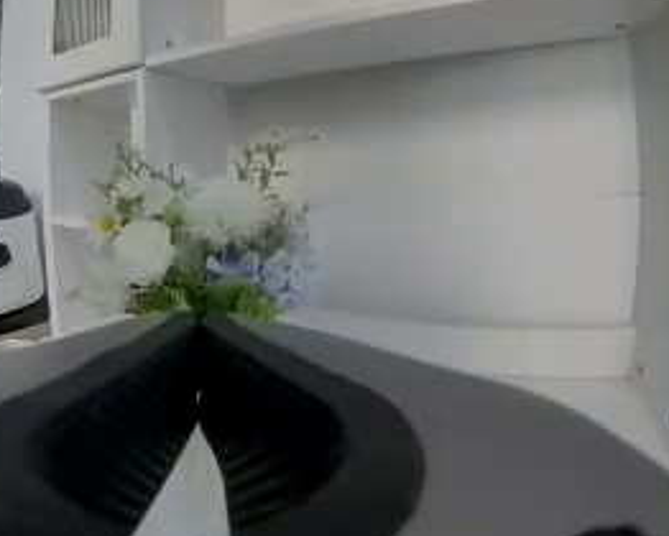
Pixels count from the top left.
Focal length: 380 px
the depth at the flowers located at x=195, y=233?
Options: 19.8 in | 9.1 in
9.1 in
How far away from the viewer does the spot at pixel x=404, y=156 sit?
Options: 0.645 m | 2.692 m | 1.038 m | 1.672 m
0.645 m
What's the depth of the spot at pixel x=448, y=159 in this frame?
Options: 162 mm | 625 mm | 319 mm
625 mm
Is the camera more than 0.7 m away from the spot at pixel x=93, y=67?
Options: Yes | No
No
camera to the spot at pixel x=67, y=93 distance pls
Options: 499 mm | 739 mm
499 mm
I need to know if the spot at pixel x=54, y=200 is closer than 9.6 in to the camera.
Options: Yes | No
No
